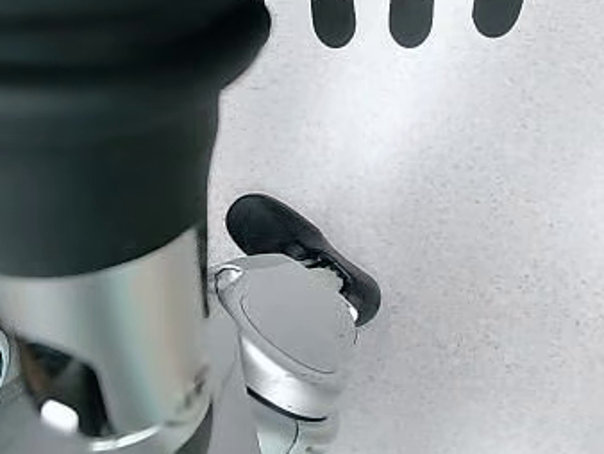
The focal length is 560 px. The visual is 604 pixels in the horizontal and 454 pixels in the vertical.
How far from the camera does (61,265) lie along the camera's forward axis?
7.1 cm

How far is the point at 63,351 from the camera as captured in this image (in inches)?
3.23

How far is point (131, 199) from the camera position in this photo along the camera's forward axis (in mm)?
68

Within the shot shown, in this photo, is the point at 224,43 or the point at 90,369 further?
the point at 90,369

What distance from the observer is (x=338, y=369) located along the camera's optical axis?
30.4 cm

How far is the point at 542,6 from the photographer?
560mm

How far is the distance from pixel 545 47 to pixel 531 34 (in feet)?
0.07

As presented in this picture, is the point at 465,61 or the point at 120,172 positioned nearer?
the point at 120,172

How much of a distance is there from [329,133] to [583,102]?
0.876ft

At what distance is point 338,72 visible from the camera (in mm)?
594

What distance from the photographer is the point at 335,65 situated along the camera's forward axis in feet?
1.95

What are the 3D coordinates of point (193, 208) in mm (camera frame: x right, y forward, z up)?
(-14, 77, 3)

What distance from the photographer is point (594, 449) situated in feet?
1.91

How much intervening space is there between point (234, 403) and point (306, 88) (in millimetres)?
466

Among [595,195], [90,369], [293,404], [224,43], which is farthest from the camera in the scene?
[595,195]

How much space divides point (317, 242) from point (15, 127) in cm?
53.7

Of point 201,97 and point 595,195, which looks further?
point 595,195

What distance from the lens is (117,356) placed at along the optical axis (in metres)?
0.08

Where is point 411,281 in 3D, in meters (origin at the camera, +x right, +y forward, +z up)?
(0.116, 0.599, -0.057)

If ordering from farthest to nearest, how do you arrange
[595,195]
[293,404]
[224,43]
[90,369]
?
1. [595,195]
2. [293,404]
3. [90,369]
4. [224,43]

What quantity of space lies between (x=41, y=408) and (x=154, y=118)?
55 millimetres

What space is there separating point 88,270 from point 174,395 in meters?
0.03

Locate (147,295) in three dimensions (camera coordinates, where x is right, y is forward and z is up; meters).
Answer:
(-0.021, 0.079, -0.009)
